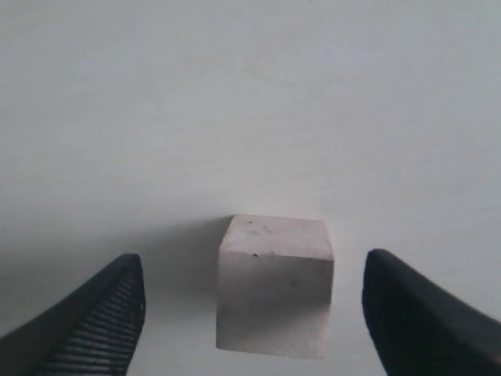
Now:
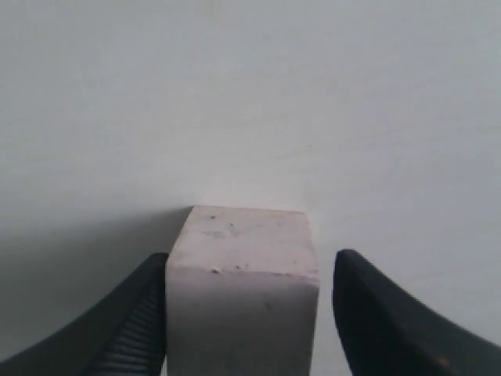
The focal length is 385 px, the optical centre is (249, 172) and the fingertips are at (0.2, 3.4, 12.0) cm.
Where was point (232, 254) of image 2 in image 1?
[267, 245]
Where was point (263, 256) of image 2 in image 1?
[291, 247]
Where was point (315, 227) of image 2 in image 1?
[332, 231]
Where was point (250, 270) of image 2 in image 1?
[282, 255]
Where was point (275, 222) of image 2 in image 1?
[299, 226]
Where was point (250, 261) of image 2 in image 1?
[282, 249]
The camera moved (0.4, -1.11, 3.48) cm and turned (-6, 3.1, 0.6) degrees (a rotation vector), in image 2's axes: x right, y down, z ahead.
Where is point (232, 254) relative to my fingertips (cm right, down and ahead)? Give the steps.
Match in image 1: (267, 245)
Lens distortion: small
Corrected for the turn = (267, 245) rotated by (6, -3.1, -0.6) degrees = (247, 204)
Disparity in y = 204 - 254 = -50 px
Pixels from centre = 204 - 172 = 32 px
Depth = (focal length · move down - pixels from centre · move ahead) / disparity = (385 · (-1.11) - 32 · 3.48) / (-50) = (-427.35 - 111.36) / (-50) = -538.71 / (-50) = 10.8 cm
Right of the camera = (x - centre x) · depth / focal length = (232 - 249) · 10.8 / 385 = -0.5 cm
Down from the camera = (y - centre y) · depth / focal length = (254 - 172) · 10.8 / 385 = 2.3 cm
From the fingertips = (right, down, depth) - fingertips = (-0.5, 2.3, 10.8) - (0.2, 3.4, 12.0) = (-0.7, -1.1, -1.2) cm
Would closing now pinch that exact spot? maybe
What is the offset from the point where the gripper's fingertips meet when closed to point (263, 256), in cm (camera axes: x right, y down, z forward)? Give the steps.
Match in image 1: (291, 247)
Lens distortion: small
Corrected for the turn = (291, 247) rotated by (6, -3.1, -0.6) degrees = (270, 205)
Disparity in y = 205 - 256 = -51 px
Pixels from centre = 205 - 172 = 33 px
Depth = (focal length · move down - pixels from centre · move ahead) / disparity = (385 · (-1.11) - 33 · 3.48) / (-51) = (-427.35 - 114.84) / (-51) = -542.19 / (-51) = 10.6 cm
Right of the camera = (x - centre x) · depth / focal length = (263 - 249) · 10.6 / 385 = 0.4 cm
Down from the camera = (y - centre y) · depth / focal length = (256 - 172) · 10.6 / 385 = 2.3 cm
From the fingertips = (right, down, depth) - fingertips = (0.4, 2.3, 10.6) - (0.2, 3.4, 12.0) = (0.2, -1.1, -1.4) cm
Would closing now pinch that exact spot? maybe
